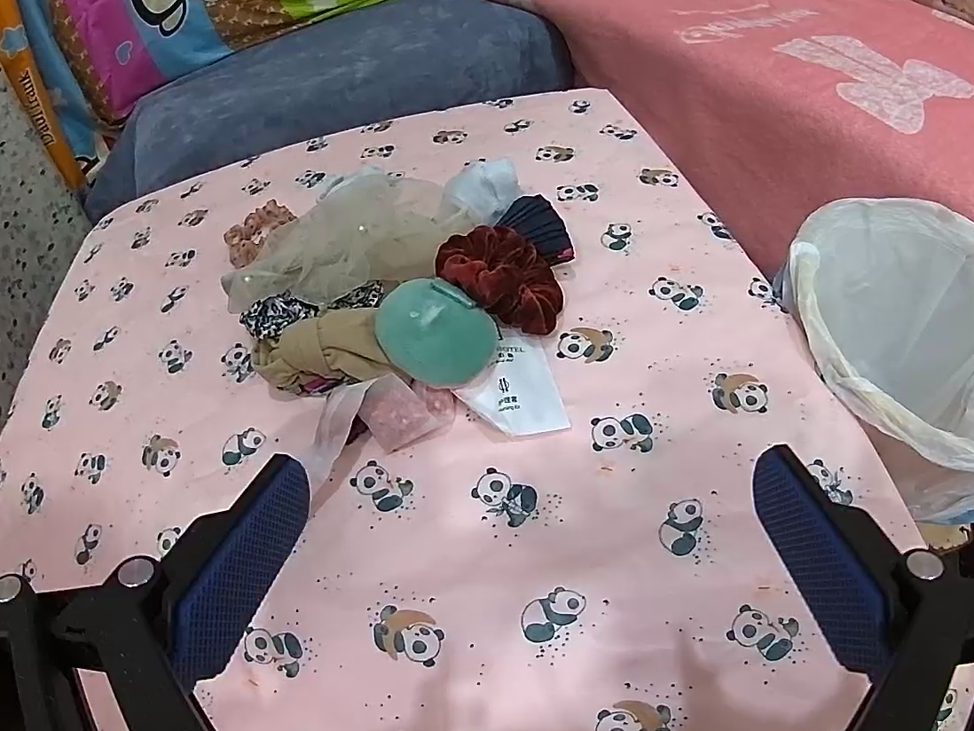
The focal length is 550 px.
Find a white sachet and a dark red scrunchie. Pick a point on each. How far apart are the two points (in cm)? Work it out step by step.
White sachet: pixel (516, 397), depth ≈ 30.9 cm
Dark red scrunchie: pixel (499, 274), depth ≈ 32.3 cm
Offset across the image ≈ 7.2 cm
Depth offset = 32.3 − 30.9 = 1.4 cm
Straight-line distance = √(offset across the image² + depth offset²) = √(7.2² + 1.4²) = 7.3 cm
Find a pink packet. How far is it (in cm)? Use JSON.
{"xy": [407, 418], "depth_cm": 30.0}
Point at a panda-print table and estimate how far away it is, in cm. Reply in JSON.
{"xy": [526, 561], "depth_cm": 25.3}
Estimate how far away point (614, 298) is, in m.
0.372
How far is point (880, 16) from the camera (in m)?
0.695
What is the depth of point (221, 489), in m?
0.287
